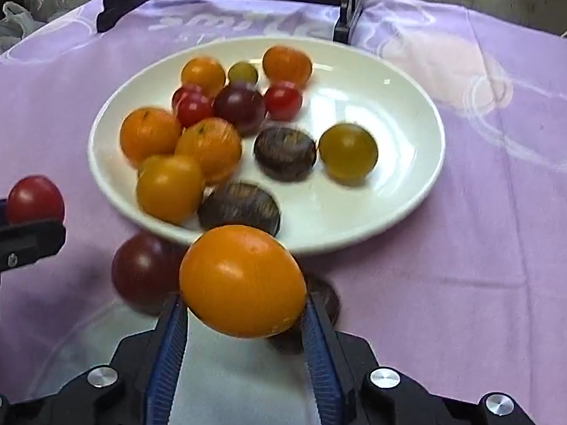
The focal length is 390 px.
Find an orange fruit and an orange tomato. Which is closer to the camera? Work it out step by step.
Orange fruit: pixel (244, 286), depth ≈ 10.7 cm
Orange tomato: pixel (148, 131), depth ≈ 25.1 cm
Depths: 10.7 < 25.1
Answer: orange fruit
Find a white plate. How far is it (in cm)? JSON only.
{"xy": [354, 85], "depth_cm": 32.4}
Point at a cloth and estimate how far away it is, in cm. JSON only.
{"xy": [553, 275], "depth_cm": 19.3}
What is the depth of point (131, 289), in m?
0.187
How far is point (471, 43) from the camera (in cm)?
38.7
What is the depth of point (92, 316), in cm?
20.5
